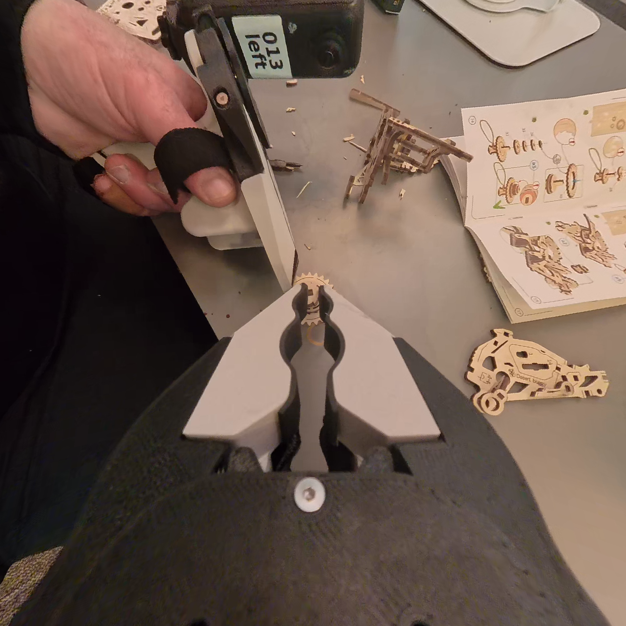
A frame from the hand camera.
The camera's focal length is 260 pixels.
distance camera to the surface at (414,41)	294mm
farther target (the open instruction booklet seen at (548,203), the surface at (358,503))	the open instruction booklet seen at (548,203)
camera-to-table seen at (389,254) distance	210mm
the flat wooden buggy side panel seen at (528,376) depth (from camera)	178mm
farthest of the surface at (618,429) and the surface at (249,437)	the surface at (618,429)
